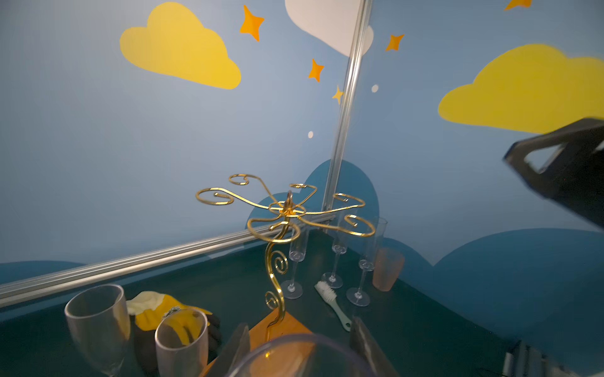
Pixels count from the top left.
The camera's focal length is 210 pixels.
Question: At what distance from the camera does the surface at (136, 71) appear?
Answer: About 430 millimetres.

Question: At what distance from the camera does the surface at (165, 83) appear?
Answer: About 466 millimetres.

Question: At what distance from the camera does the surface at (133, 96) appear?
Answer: About 440 millimetres.

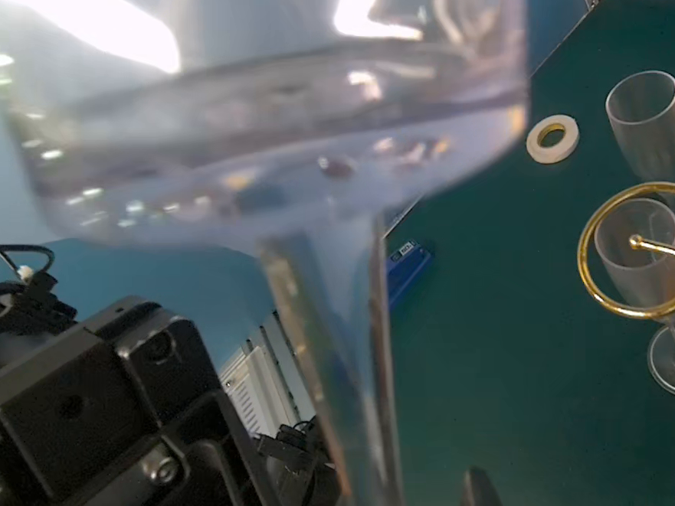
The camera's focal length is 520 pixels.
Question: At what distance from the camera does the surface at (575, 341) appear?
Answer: About 532 millimetres.

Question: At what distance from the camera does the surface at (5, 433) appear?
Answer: About 139 millimetres.

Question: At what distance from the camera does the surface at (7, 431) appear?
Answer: About 139 millimetres.

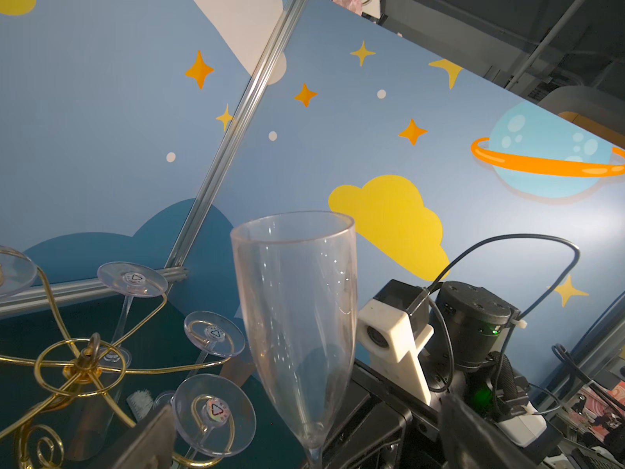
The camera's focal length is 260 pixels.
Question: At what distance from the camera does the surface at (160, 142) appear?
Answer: About 614 millimetres.

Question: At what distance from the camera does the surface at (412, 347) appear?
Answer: About 173 millimetres.

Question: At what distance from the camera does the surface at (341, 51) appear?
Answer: About 745 millimetres.

